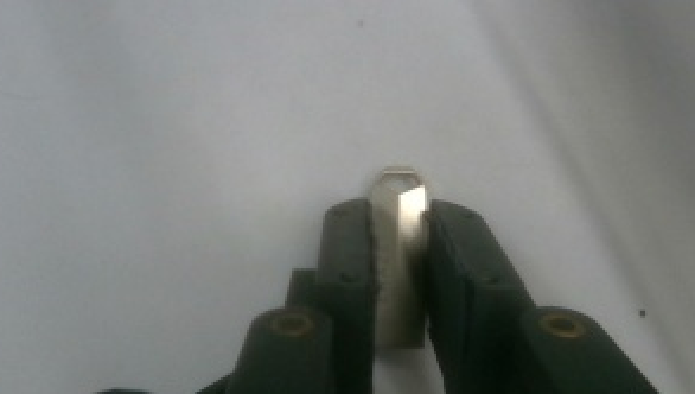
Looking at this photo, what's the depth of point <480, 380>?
6.6 cm

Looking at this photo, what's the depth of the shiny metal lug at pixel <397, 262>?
9.8 cm

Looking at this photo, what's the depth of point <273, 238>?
11.2 cm

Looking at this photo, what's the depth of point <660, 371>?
10.9 cm

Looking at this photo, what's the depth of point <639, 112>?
12.2 cm

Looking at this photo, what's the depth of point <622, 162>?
11.9 cm

